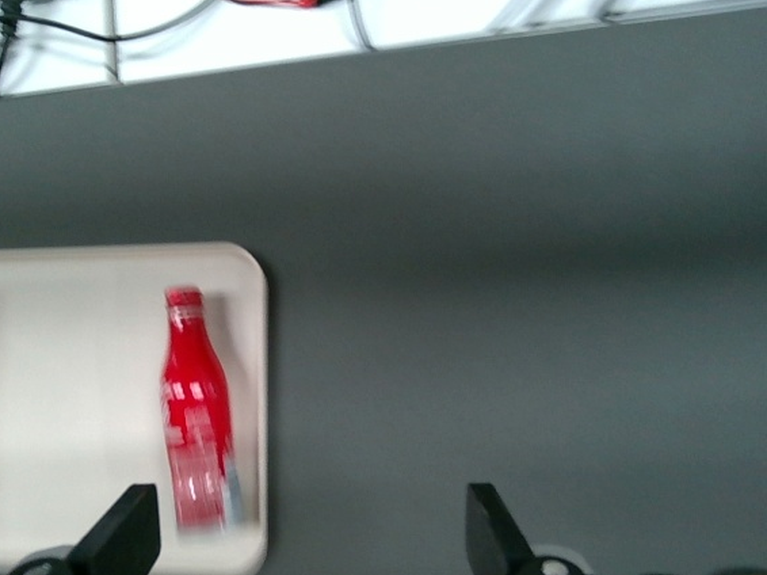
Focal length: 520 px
If you measured the bottle at 195,408 with a tape, what would you get along its longest side? No need to be exact. -> Best guess, 0.19m.
How wide is the bottle at 195,408 from the gripper's point of view? No need to be exact. -> About 0.05m.
How long would a straight line from the bottle at 195,408 to the tray at 52,336 be? No need to be exact. -> ~0.16m
Please tell me the depth of the tray as seen from the camera. No need to be exact. -> Roughly 0.45m from the viewpoint.
